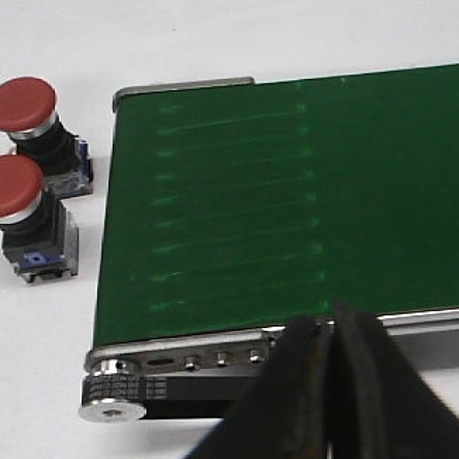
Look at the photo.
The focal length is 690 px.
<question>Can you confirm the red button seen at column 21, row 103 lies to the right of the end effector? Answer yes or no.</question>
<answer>No</answer>
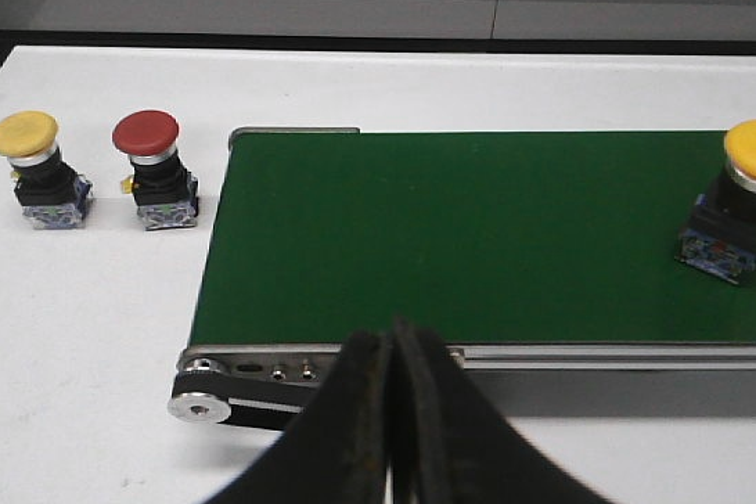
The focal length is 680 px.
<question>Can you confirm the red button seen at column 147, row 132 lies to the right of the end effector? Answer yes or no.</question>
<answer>No</answer>
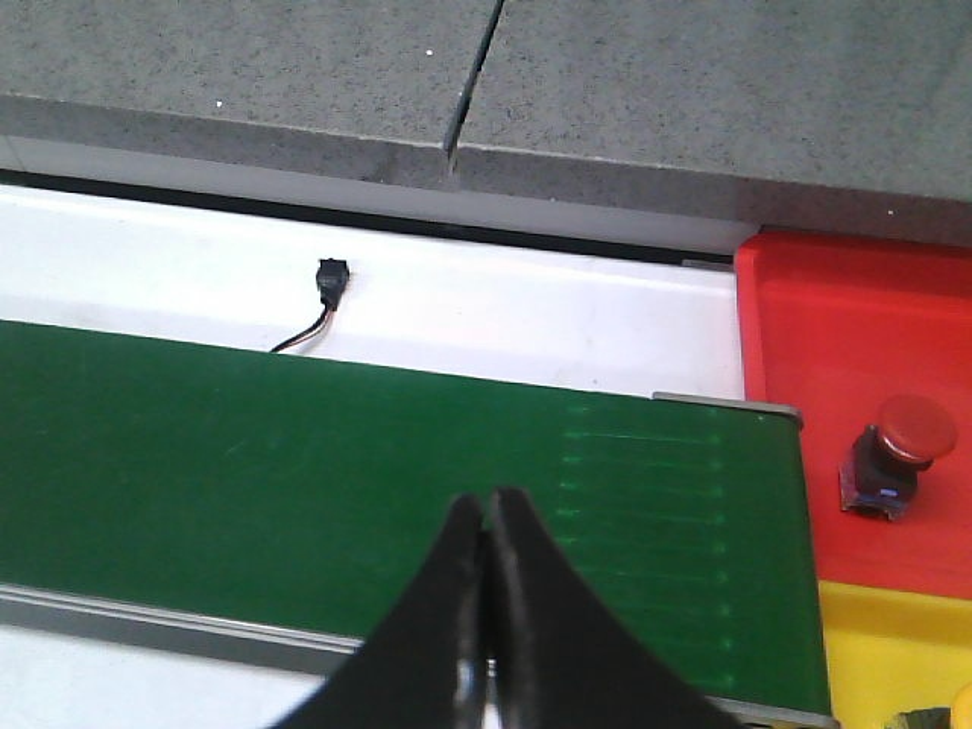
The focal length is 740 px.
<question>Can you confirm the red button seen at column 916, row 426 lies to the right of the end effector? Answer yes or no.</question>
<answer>Yes</answer>
